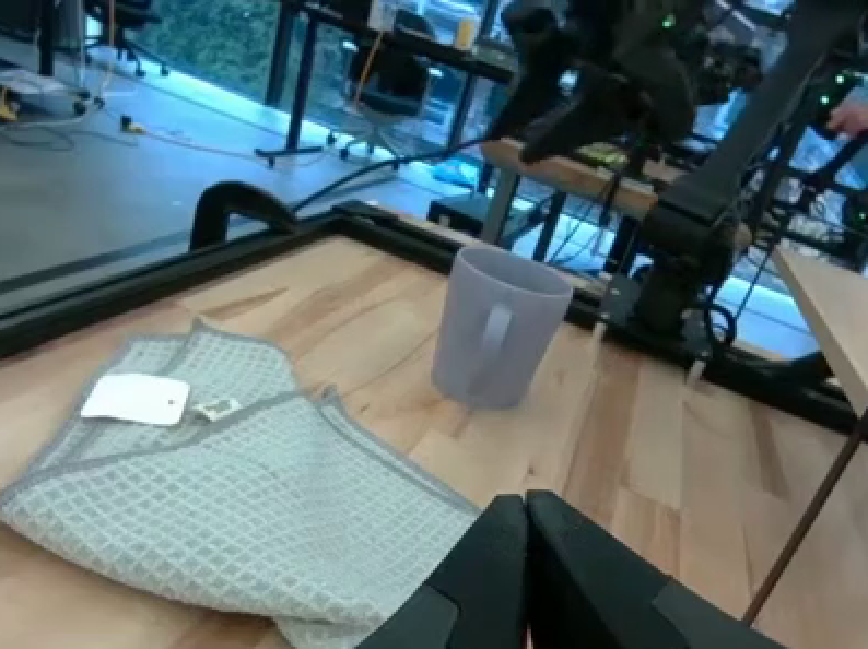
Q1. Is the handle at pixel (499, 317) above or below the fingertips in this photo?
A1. Above.

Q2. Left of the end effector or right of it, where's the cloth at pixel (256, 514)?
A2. Left.

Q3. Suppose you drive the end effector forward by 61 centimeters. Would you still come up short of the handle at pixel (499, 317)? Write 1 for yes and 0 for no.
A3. 0

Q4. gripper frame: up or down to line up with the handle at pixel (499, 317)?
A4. Down.

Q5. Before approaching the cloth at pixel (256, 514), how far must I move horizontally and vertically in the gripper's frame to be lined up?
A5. 0.10 meters to the left / 0.10 meters down.

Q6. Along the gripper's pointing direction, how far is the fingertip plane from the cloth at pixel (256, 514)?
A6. 0.18 meters.

